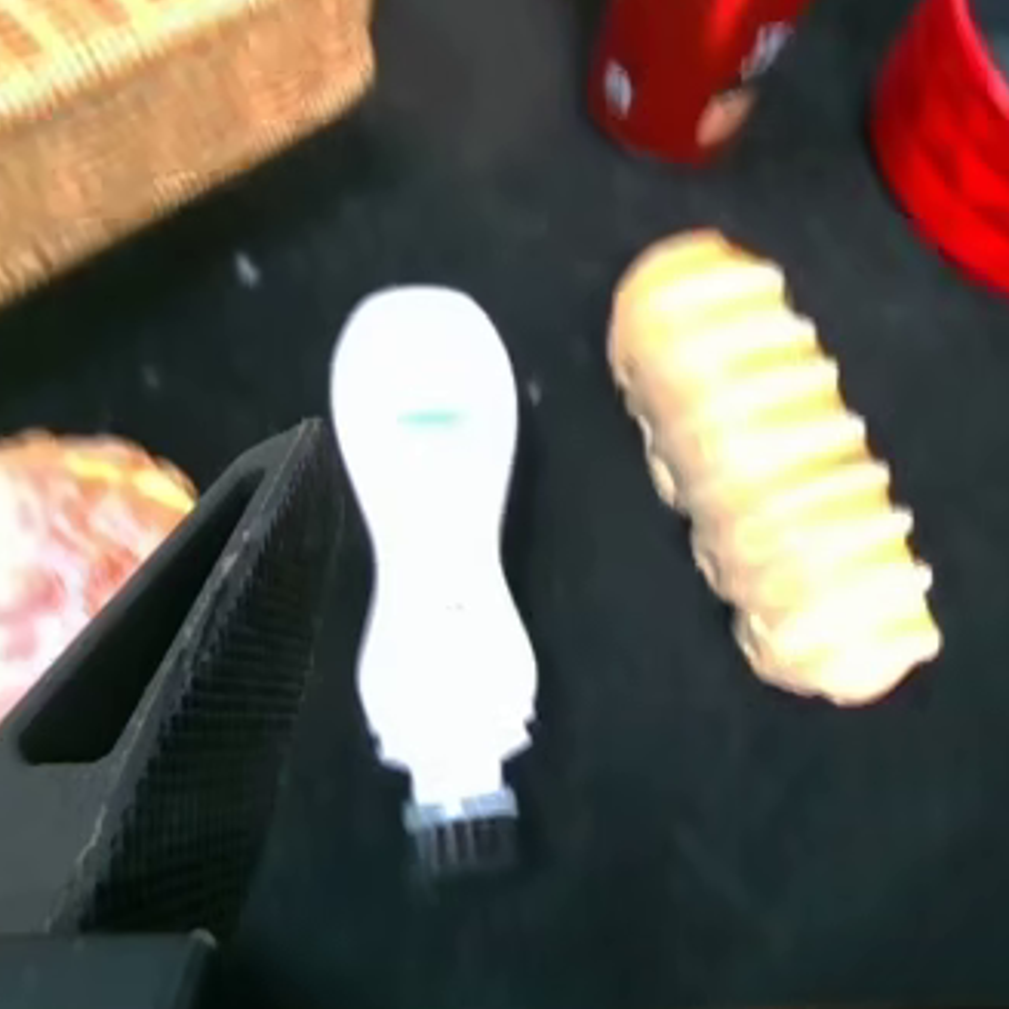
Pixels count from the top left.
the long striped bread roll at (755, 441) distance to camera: 28.0 cm
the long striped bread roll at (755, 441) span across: 5.8 cm
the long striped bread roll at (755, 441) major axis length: 14.6 cm
